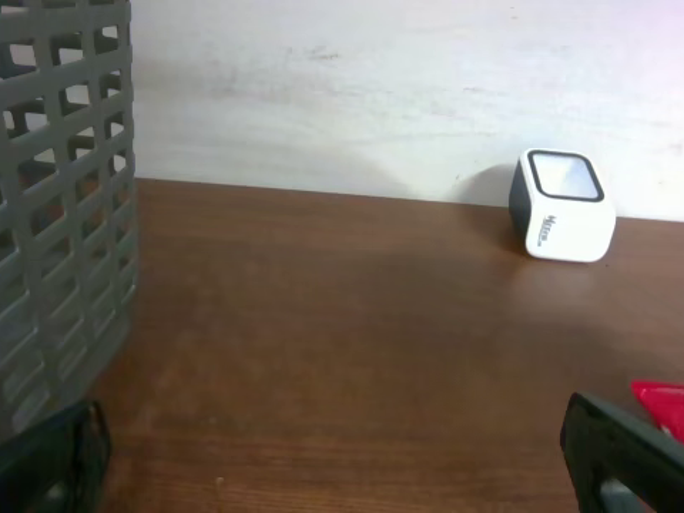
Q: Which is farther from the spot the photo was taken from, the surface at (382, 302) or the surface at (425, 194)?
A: Looks like the surface at (425, 194).
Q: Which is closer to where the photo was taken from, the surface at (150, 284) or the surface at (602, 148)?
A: the surface at (150, 284)
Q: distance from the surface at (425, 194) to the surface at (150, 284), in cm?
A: Roughly 37.7 cm.
